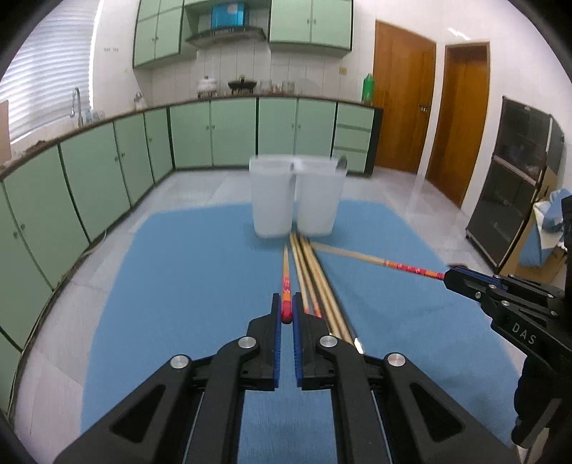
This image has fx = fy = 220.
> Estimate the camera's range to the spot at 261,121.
1805 millimetres
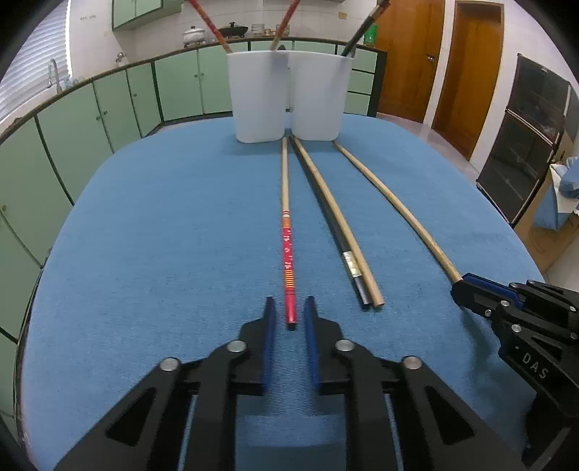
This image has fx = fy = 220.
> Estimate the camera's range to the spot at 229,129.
298 millimetres
